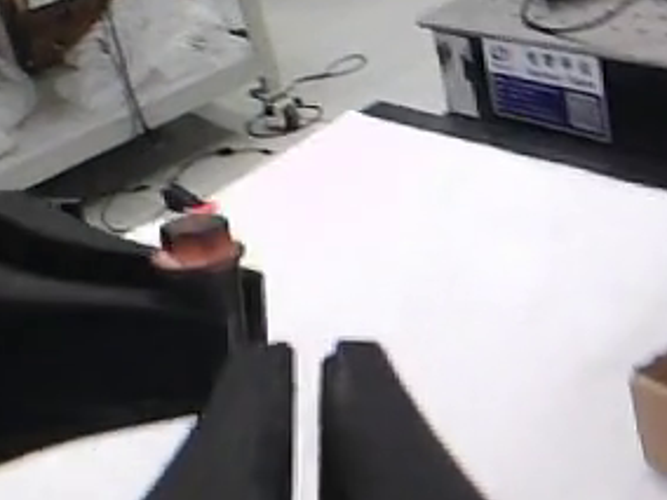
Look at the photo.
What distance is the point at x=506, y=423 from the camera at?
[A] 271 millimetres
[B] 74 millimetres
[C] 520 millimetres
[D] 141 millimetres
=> C
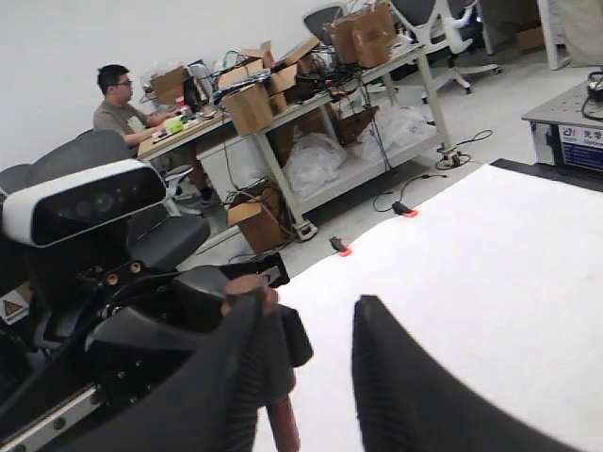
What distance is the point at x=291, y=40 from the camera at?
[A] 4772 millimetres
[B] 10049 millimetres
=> A
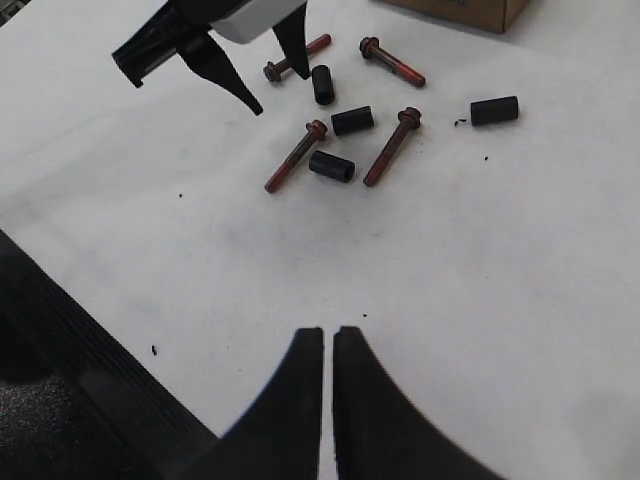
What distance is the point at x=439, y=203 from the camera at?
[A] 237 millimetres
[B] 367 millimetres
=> B
